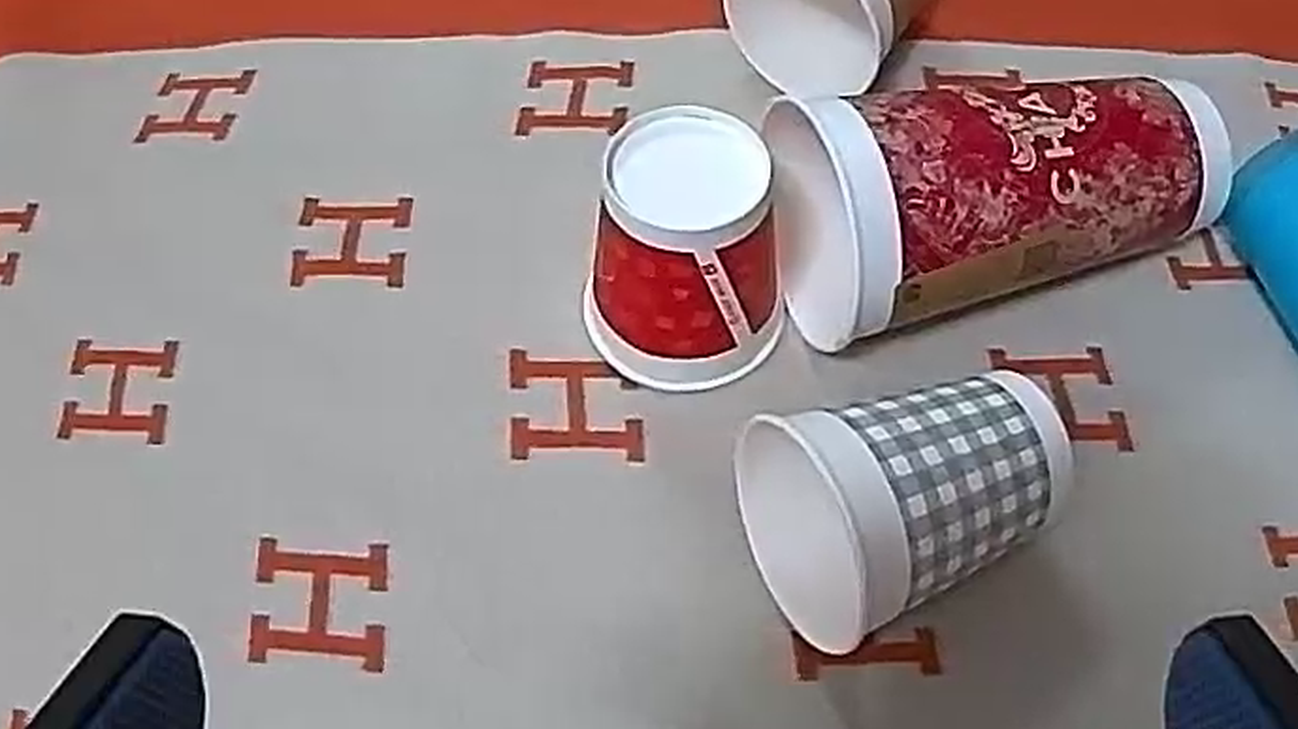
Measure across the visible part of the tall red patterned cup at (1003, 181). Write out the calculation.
True span ≈ 7.1 cm
Endpoints: (989, 83), (1019, 289)
Span in the image = √((1019 - 989)² + (289 - 83)²) = 208 px
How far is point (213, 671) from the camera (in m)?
0.33
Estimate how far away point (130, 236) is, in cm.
43.7
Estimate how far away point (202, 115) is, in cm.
47.7
